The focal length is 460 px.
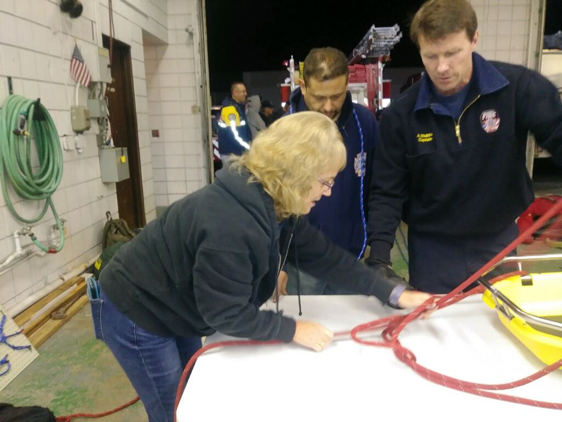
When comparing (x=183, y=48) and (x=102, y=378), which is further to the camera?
(x=183, y=48)

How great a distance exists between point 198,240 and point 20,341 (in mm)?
2003

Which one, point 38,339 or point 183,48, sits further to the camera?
point 183,48

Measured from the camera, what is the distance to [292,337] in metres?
1.06

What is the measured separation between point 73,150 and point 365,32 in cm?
928

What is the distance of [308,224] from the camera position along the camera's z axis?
1.29 meters

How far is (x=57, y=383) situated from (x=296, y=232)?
169 centimetres

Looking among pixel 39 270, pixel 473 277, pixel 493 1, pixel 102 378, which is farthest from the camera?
pixel 493 1

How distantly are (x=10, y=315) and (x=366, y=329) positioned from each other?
2.29 metres

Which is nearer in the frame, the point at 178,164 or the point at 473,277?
the point at 473,277

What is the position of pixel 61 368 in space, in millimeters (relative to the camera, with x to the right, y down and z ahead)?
(-1144, 821, 2373)

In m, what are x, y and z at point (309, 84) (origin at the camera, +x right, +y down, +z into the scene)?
(0.10, -0.45, 1.64)

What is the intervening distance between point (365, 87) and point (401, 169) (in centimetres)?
407

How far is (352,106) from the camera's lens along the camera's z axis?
1.73 m

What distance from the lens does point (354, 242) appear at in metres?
1.78

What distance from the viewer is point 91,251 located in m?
3.65

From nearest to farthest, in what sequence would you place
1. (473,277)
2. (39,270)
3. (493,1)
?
(473,277) → (39,270) → (493,1)

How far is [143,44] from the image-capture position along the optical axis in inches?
217

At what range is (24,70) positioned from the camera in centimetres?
279

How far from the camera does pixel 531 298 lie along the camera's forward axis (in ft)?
3.57

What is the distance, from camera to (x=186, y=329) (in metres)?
1.17

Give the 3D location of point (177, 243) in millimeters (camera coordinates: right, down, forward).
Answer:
(-238, 75, 1047)

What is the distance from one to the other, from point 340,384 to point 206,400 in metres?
0.27
